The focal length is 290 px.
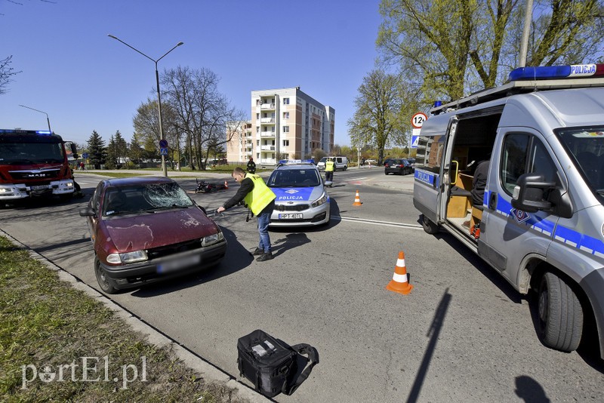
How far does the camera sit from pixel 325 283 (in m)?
4.44

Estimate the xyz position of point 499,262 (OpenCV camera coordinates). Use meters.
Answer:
(2.43, 0.75, 3.59)

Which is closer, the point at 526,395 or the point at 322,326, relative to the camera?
the point at 526,395

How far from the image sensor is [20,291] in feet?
13.0

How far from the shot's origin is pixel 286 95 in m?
65.4

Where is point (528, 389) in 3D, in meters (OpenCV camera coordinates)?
(1.86, 1.55, 2.39)

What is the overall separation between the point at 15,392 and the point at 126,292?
6.39ft

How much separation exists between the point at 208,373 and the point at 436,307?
279 centimetres

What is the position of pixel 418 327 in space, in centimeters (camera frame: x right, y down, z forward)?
(132, 142, 329)

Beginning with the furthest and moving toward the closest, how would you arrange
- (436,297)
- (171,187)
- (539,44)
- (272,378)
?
(539,44) > (171,187) > (436,297) > (272,378)

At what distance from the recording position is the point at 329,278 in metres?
4.63

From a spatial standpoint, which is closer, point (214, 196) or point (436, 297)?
point (436, 297)

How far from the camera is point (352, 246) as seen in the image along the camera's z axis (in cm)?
625

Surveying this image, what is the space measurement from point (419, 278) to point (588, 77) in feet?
11.1

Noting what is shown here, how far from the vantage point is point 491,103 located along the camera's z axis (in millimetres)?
4234

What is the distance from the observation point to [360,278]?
15.2 ft

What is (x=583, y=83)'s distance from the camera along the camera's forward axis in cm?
357

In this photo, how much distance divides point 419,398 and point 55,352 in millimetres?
3321

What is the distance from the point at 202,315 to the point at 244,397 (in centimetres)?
150

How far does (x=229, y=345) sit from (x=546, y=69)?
4.90 meters

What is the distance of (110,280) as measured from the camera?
150 inches

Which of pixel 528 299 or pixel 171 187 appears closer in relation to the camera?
pixel 528 299

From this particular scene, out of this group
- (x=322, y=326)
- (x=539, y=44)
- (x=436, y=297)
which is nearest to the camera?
(x=322, y=326)
